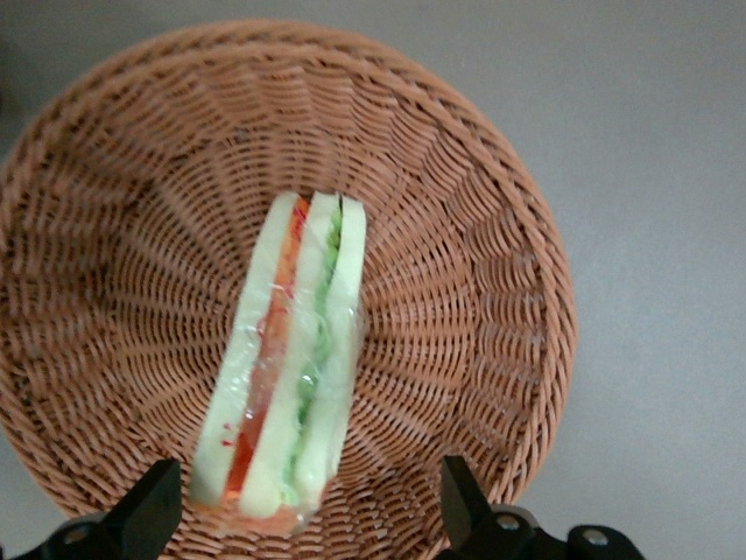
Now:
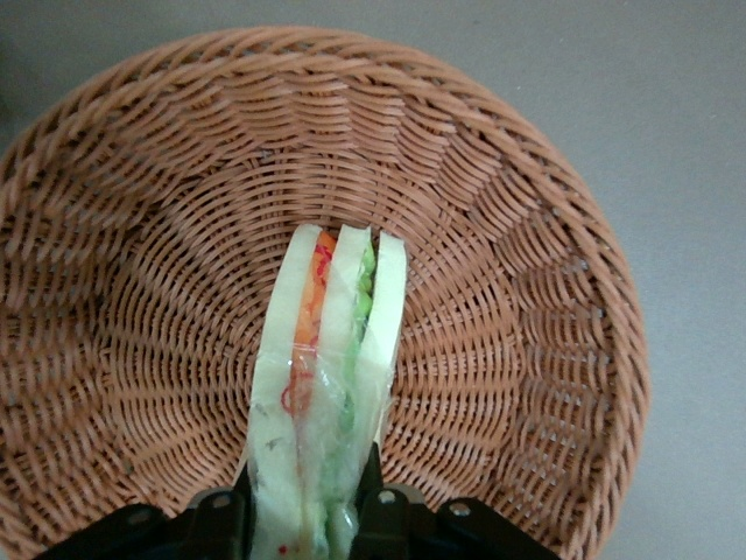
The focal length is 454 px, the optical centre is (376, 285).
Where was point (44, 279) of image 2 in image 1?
[56, 249]
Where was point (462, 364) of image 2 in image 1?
[421, 312]
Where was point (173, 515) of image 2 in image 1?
[177, 456]
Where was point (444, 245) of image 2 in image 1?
[401, 207]
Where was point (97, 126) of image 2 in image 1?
[93, 113]
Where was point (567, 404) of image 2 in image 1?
[512, 341]
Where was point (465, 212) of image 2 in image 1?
[418, 177]
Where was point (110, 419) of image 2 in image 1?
[119, 373]
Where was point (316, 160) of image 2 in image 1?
[285, 136]
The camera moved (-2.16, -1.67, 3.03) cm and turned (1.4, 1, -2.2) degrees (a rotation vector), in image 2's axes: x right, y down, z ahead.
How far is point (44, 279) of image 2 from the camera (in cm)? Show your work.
Same point in image 1: (56, 249)
Lens distortion: small
Corrected for the turn = (56, 249) rotated by (-1.4, -1, 2.2) degrees = (46, 247)
Shift in y = 247 − 279 = -32 px
Pixels from centre = 247 − 285 = -38 px
Depth = (focal length × move down − pixels from centre × move ahead) / shift = (454 × (-1.67) − (-38) × 3.03) / (-32) = (-758.18 − (-115.14)) / (-32) = -643.04 / (-32) = 20.1 cm
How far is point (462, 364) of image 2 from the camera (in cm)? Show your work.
Same point in image 1: (421, 312)
Lens distortion: small
Corrected for the turn = (421, 312) rotated by (-1.4, -1, 2.2) degrees = (412, 325)
Shift in x = 412 − 462 = -50 px
Pixels from centre = 412 − 376 = 36 px
Depth = (focal length × move right − pixels from centre × move ahead) / shift = (454 × (-2.16) − 36 × 3.03) / (-50) = (-980.64 − 109.08) / (-50) = -1089.72 / (-50) = 21.8 cm
